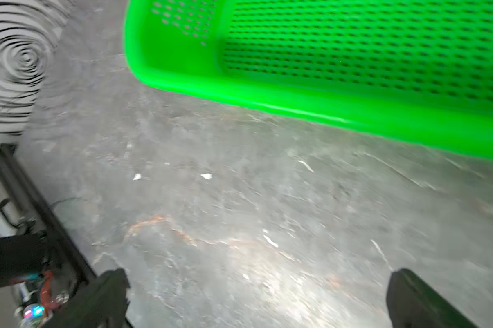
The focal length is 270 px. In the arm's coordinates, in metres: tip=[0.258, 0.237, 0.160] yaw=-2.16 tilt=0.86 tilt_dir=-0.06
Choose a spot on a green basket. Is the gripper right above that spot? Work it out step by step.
Green basket: at (446, 16)
Where the gripper would land: (351, 238)
Error right in the picture: about 0.084 m
Error up in the picture: about 0.157 m
Picture right, in the arm's axes = (cos(yaw), sin(yaw)) = (cos(-2.16), sin(-2.16)) = (-0.556, -0.831)
Picture up, in the arm's axes = (-sin(yaw), cos(yaw)) = (0.831, -0.556)
Move = error right * picture right + error up * picture up = 0.084 * (-0.556, -0.831) + 0.157 * (0.831, -0.556) = (0.084, -0.157) m
Goal = tip + move = (0.258, 0.237) + (0.084, -0.157) = (0.342, 0.080) m
Length of the move = sqrt(0.084^2 + (-0.157)^2) = 0.178 m
Lined up (within 0.02 m)? 0.178 >= 0.02, so no
